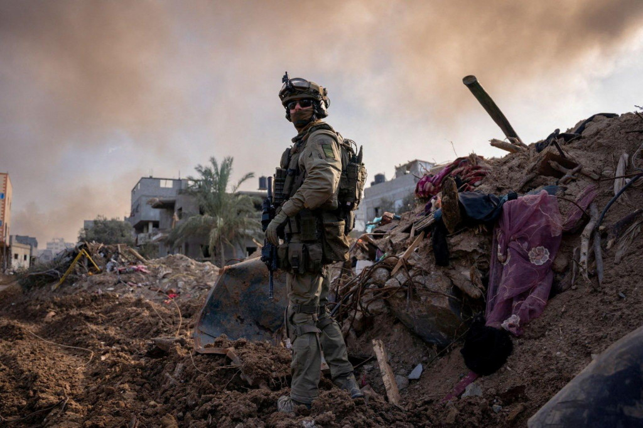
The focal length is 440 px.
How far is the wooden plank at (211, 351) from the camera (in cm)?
379.3
